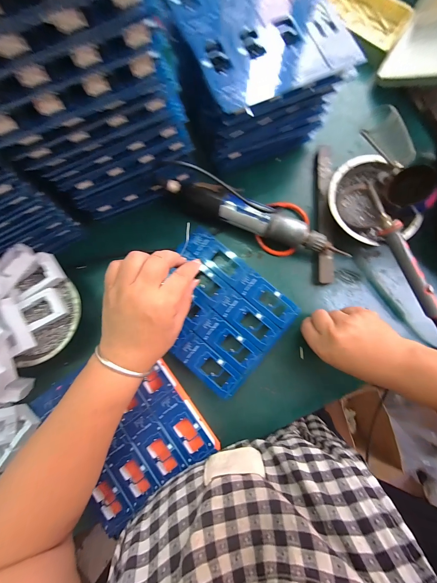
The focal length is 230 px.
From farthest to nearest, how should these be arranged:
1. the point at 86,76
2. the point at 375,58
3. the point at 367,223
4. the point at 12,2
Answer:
the point at 375,58 → the point at 367,223 → the point at 86,76 → the point at 12,2

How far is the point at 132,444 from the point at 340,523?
0.237 m

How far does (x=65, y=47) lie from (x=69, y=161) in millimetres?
112

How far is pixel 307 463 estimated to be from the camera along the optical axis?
0.212m

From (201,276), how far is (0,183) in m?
0.238

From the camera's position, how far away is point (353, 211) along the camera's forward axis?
0.337 metres

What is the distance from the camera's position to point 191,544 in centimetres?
16.4

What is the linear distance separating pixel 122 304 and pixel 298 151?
0.366 metres

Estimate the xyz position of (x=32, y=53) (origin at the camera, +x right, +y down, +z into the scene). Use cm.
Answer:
(-12.6, -16.1, 16.4)

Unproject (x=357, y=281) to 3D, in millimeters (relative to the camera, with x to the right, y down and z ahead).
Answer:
(211, -15, 347)

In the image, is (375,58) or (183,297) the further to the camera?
(375,58)

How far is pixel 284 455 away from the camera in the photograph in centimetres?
22.1

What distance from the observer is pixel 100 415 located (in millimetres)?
222

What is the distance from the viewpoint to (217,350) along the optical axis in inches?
12.44

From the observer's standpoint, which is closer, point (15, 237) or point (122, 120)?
point (122, 120)

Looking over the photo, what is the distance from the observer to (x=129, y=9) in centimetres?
16.4

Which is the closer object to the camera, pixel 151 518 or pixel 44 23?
pixel 44 23

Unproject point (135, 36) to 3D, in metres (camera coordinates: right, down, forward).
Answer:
(-0.061, -0.189, 0.178)

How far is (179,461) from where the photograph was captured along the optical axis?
0.285 metres

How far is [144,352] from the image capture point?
0.217m

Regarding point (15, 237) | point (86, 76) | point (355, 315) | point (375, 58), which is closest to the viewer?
point (86, 76)

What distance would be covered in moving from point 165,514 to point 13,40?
37.1 centimetres

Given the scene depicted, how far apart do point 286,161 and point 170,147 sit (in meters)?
0.192
